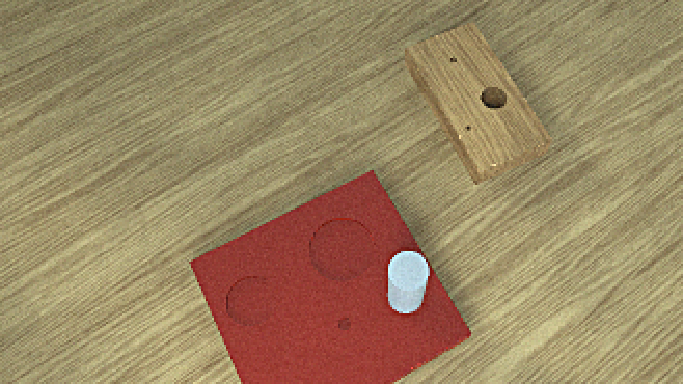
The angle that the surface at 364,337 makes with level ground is 0°.
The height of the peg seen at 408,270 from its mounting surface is 5.8 centimeters.
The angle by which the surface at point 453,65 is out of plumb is 89°.
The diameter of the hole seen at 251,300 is 3.3 centimeters.
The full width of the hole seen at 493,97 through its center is 2.0 centimeters.
